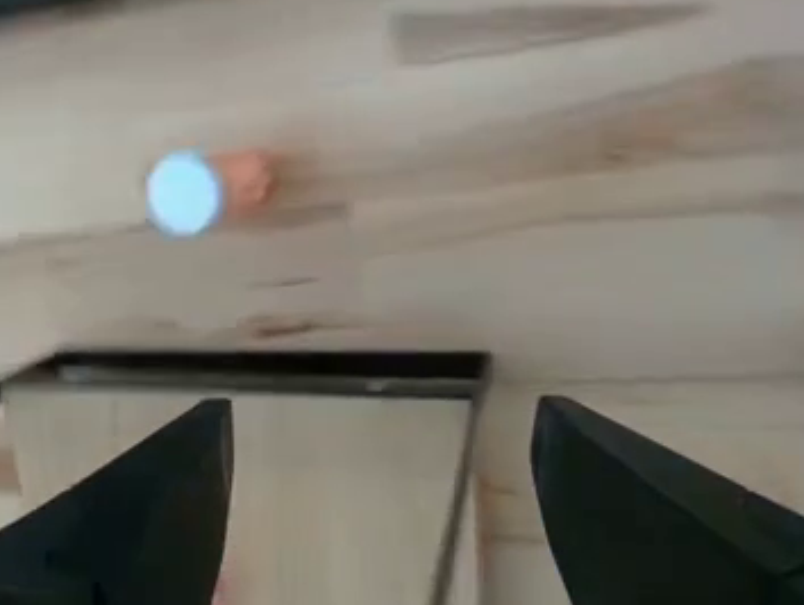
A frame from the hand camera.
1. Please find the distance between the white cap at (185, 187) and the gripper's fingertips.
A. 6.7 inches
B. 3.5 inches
A
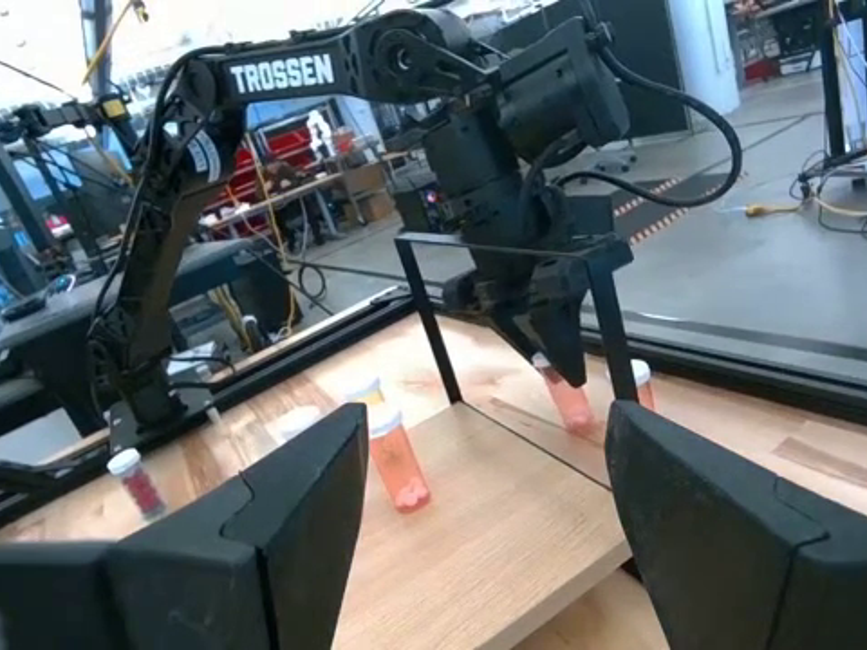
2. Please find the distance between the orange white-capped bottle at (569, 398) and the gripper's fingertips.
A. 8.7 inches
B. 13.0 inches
B
